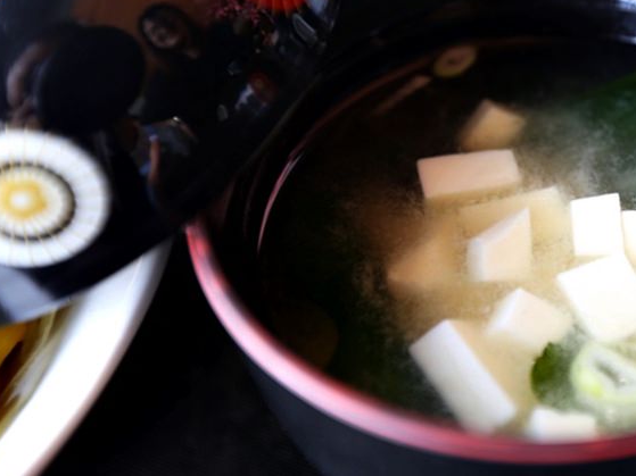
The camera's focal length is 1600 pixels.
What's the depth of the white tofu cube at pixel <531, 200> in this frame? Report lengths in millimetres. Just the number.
284
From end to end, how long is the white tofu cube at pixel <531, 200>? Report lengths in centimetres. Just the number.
2.0
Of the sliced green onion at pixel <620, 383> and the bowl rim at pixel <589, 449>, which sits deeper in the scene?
sliced green onion
